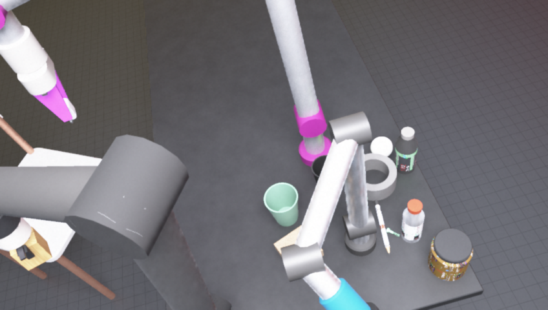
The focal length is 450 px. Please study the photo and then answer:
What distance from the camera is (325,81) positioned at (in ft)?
4.628

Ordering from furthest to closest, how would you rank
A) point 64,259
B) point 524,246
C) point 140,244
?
1. point 524,246
2. point 64,259
3. point 140,244

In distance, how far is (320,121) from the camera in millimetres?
1091

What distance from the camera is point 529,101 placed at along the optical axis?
2178 millimetres

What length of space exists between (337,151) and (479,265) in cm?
130.4

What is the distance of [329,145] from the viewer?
1.221m

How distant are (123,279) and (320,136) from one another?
1.298 meters

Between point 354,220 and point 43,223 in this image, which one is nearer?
point 354,220

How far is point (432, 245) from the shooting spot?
95.6 cm

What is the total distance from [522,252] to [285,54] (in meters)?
1.389

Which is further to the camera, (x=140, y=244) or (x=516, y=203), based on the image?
(x=516, y=203)

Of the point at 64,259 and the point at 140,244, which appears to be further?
the point at 64,259

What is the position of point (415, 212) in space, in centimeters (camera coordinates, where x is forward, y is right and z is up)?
(95.6, 29.8, -12.2)

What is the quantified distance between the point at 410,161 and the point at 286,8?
51.0cm

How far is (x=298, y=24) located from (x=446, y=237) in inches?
20.89

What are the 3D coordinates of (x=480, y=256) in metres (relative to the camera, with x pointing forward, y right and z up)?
(1.790, 0.813, -0.398)

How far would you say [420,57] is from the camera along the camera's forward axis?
97.42 inches

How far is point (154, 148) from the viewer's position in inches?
17.81

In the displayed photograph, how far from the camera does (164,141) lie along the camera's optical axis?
138.4 cm

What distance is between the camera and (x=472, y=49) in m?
2.440

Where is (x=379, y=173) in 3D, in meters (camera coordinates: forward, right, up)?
(1.183, 0.275, -0.048)

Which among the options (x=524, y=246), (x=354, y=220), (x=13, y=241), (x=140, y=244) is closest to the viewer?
(x=140, y=244)

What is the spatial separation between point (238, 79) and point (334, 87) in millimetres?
317
